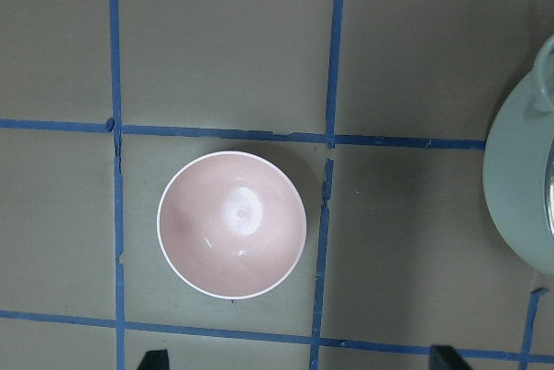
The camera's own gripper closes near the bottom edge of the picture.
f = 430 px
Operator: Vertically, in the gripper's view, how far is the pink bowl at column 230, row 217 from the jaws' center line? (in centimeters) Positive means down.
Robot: -1
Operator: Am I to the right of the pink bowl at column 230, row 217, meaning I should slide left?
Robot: Yes
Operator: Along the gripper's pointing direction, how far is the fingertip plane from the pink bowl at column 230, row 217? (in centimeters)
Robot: 32
